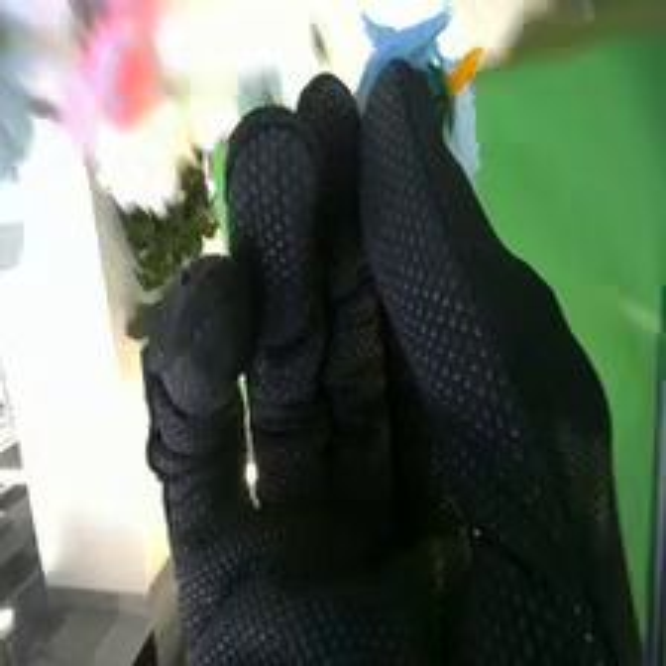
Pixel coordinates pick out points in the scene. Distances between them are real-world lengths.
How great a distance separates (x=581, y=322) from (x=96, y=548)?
3448 mm

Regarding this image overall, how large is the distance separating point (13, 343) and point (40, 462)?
58.3 centimetres

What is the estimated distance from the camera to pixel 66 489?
2.764 m

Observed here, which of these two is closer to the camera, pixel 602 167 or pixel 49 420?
pixel 602 167

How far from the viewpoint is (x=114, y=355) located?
2.562 metres

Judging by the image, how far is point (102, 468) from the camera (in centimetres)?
269.0

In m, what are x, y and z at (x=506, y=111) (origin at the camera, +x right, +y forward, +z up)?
(0.534, 1.044, 0.386)

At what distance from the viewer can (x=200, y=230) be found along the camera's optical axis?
9.466 feet

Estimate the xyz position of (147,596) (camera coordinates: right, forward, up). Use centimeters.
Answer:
(-158.0, 278.3, -124.8)

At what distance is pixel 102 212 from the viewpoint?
2.503 metres

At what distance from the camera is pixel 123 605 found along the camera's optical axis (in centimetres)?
283.0

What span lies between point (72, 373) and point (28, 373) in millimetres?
410

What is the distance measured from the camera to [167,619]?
113.75 inches

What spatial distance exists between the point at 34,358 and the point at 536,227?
11.318 ft

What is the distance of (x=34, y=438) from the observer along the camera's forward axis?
275.2 centimetres

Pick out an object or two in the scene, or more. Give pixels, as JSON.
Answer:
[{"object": "pink bloom", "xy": [126, 63]}, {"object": "blue flower", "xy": [402, 40]}]

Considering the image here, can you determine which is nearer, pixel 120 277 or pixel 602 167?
pixel 602 167
